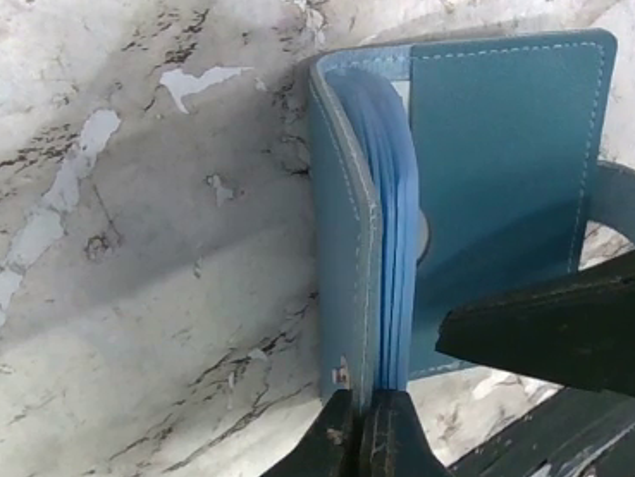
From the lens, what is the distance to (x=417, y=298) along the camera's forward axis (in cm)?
21.3

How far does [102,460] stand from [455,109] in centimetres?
12.5

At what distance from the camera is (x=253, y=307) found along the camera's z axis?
7.74 inches

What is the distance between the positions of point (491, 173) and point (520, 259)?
0.105ft

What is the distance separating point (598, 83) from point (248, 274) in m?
0.11

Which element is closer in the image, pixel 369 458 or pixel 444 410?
pixel 369 458

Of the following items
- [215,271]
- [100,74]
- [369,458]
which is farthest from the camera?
[215,271]

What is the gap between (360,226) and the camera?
0.422ft

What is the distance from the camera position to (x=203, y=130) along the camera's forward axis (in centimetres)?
16.8

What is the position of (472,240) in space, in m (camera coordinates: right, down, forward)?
(0.045, 0.001, 0.211)

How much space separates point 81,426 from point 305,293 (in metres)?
0.07

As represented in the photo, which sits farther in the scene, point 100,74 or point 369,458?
point 100,74

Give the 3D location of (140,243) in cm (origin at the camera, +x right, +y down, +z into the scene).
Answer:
(-3.8, 0.2, 17.0)

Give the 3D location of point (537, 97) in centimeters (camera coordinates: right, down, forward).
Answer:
(5.9, -3.7, 19.7)

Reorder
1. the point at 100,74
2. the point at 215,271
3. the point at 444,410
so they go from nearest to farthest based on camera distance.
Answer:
the point at 100,74 < the point at 215,271 < the point at 444,410

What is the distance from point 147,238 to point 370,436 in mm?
79

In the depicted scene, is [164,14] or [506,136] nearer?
[164,14]

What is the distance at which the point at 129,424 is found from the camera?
0.19 metres

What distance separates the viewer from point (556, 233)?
0.22 m

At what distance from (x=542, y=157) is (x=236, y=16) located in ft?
0.30

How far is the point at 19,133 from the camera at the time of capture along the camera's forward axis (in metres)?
0.15

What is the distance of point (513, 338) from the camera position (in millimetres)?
190

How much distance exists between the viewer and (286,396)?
217 mm
